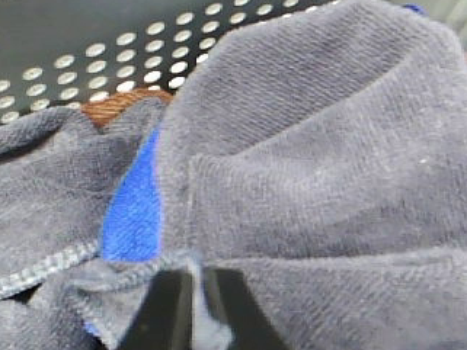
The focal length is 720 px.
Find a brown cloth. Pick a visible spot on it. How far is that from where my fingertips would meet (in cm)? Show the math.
Where the fingertips would meet: pixel (193, 322), depth ≈ 12.1 cm
Brown cloth: pixel (104, 111), depth ≈ 24.5 cm
Forward = object depth − fingertip depth = 24.5 − 12.1 = 12.4 cm
Right of the fingertips ≈ -3.1 cm
Down from the fingertips ≈ -4.0 cm
Total distance = √(forward² + right² + down²) = √(12.4² + (-3.1)² + (-4.0)²) = 13.4 cm
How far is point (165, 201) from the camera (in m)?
0.197
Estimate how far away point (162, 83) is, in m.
0.259
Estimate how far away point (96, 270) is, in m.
0.189
